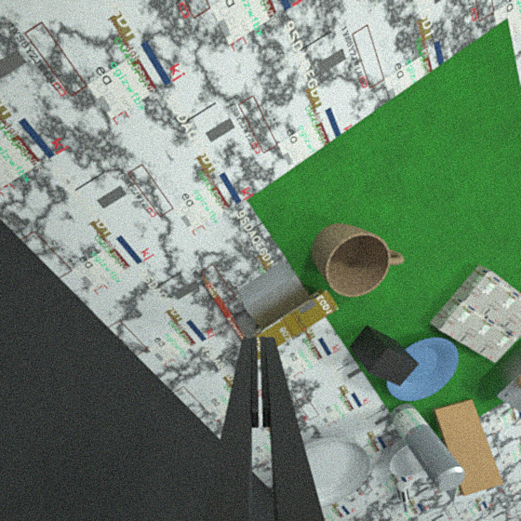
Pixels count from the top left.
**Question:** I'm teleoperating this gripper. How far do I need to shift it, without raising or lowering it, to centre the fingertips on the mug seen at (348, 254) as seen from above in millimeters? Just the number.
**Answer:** 186

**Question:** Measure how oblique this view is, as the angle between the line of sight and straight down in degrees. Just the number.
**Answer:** 24

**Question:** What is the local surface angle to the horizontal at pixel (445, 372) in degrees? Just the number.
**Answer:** 24

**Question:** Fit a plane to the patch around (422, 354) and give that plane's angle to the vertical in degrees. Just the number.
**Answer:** 90

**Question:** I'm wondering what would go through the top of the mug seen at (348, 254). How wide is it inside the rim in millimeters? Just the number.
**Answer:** 81

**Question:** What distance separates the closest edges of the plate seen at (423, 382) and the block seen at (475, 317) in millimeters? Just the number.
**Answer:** 8

